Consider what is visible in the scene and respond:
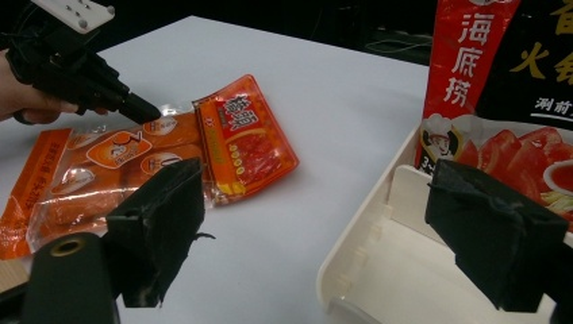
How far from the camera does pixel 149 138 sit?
0.32m

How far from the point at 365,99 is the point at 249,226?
233mm

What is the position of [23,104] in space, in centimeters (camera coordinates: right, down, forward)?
(-26.1, -5.7, 29.0)

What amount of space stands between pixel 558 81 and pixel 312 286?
7.38 inches

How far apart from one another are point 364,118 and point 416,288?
20.7 cm

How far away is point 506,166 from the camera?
18.0 centimetres

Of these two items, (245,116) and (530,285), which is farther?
(245,116)

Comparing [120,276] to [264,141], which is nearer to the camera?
[120,276]

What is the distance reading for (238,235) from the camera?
245mm

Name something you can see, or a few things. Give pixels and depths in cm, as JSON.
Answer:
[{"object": "white tray", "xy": [365, 270], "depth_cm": 21.1}]

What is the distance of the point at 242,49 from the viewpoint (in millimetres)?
527

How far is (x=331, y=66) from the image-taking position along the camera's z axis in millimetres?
456

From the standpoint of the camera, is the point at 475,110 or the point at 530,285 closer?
the point at 530,285

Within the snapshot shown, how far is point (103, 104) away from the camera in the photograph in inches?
12.30

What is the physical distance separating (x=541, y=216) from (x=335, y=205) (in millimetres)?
201

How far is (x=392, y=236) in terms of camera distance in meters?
0.23

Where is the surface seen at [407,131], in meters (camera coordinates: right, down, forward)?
(0.137, -0.034, 0.329)

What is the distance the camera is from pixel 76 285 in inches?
1.98
